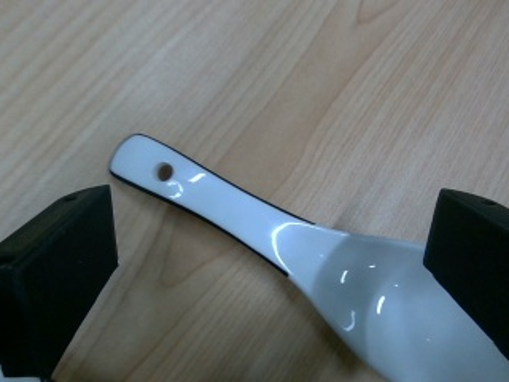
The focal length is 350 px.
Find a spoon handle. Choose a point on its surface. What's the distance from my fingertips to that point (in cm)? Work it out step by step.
Where the fingertips would meet: pixel (268, 214), depth ≈ 11.4 cm
Spoon handle: pixel (148, 164), depth ≈ 11.7 cm
Forward = object depth − fingertip depth = 11.7 − 11.4 = 0.3 cm
Right of the fingertips ≈ -4.0 cm
Down from the fingertips ≈ -1.6 cm
Distance = √(forward² + right² + down²) = √(0.3² + (-4.0)² + (-1.6)²) = 4.3 cm
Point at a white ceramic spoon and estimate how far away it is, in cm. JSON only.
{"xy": [377, 296], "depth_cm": 9.7}
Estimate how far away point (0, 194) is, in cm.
11.4
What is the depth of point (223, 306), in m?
0.11
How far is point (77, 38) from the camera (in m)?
0.13
